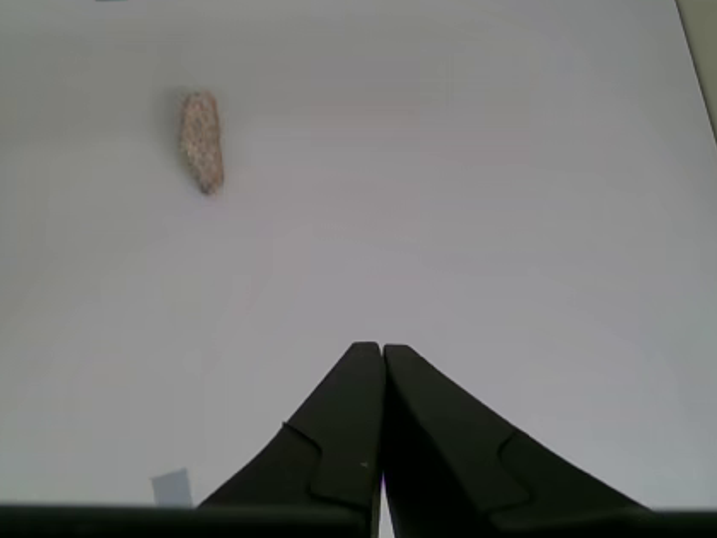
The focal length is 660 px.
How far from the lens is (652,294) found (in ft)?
1.822

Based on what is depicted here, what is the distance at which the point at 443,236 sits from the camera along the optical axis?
51.9cm

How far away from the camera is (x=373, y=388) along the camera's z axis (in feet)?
0.285

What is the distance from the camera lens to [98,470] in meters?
0.429

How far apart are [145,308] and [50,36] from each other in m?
0.214

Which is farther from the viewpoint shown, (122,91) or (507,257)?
(507,257)

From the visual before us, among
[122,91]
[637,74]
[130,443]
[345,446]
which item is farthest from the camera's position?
[637,74]

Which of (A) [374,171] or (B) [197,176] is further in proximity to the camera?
(A) [374,171]

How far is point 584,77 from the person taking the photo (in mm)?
580

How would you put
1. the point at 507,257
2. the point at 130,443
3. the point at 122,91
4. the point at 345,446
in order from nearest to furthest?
the point at 345,446 < the point at 130,443 < the point at 122,91 < the point at 507,257

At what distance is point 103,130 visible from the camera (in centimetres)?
46.9

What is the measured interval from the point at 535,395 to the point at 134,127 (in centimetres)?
35.9

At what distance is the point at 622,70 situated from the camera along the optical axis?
59.1 centimetres

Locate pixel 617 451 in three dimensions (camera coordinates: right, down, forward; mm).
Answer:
(197, 139, 521)

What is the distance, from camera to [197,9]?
504mm

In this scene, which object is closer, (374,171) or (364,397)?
(364,397)

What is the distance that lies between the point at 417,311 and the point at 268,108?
19.1 centimetres

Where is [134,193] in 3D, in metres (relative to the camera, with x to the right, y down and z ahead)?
(-0.161, -0.054, 0.466)

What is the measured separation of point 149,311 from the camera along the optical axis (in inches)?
17.90

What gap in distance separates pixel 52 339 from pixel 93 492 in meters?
0.104

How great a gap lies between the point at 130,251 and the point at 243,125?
126 millimetres

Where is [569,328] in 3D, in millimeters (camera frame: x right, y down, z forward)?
(164, 47, 531)

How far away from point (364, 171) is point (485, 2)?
0.636ft
